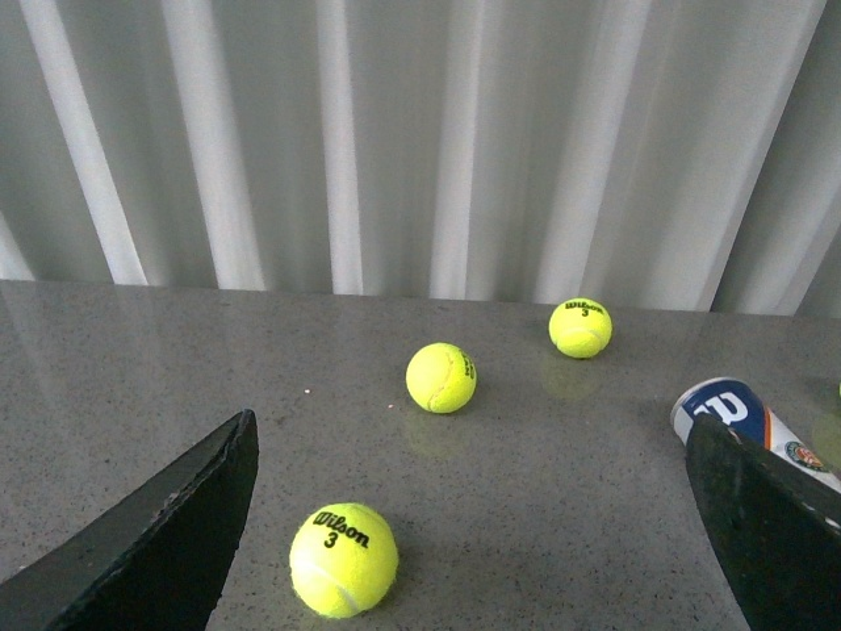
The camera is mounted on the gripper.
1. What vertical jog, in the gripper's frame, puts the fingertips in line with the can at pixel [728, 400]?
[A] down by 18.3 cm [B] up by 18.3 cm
[A]
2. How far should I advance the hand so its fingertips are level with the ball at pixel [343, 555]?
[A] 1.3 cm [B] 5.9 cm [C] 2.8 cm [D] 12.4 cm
[D]
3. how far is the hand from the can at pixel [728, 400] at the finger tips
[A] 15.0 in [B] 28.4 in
[A]
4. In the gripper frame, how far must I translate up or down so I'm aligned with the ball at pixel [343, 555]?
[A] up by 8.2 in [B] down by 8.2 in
[B]
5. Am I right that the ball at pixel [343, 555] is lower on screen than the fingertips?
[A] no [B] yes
[B]
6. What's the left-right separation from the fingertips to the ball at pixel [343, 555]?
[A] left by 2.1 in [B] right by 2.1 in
[A]
